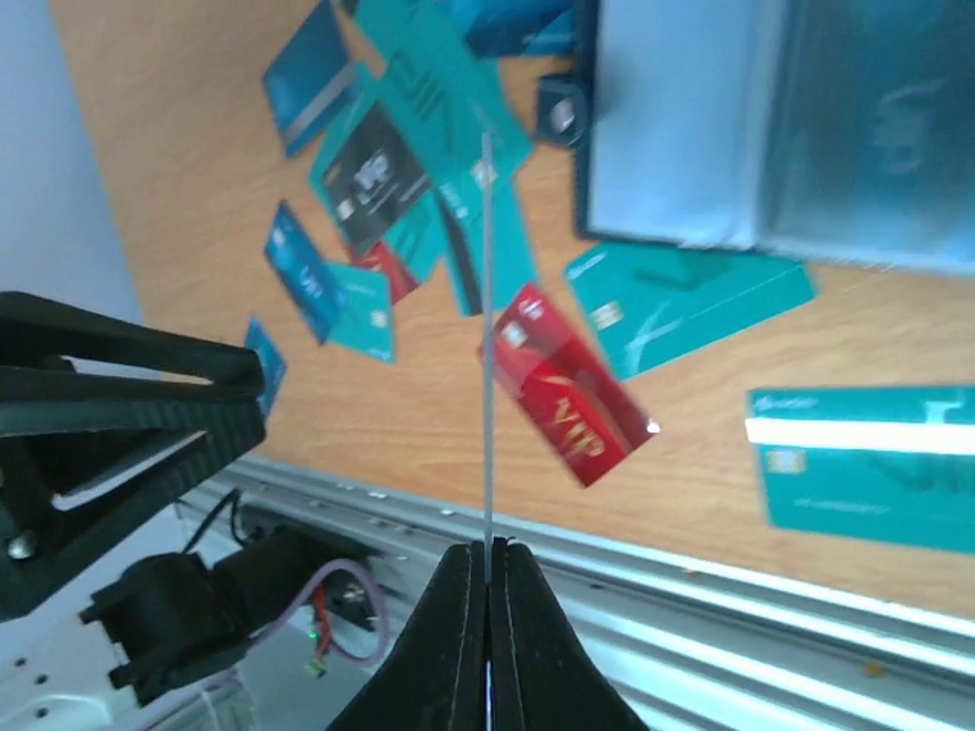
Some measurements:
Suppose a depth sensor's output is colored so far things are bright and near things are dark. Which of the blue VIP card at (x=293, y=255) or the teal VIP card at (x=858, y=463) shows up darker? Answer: The teal VIP card.
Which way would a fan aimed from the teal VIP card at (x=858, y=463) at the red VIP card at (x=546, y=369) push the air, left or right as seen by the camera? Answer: Left.
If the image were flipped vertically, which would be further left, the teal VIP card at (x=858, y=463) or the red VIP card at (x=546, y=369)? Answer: The red VIP card.
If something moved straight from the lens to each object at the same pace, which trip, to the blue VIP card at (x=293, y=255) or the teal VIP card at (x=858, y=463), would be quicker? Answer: The teal VIP card.
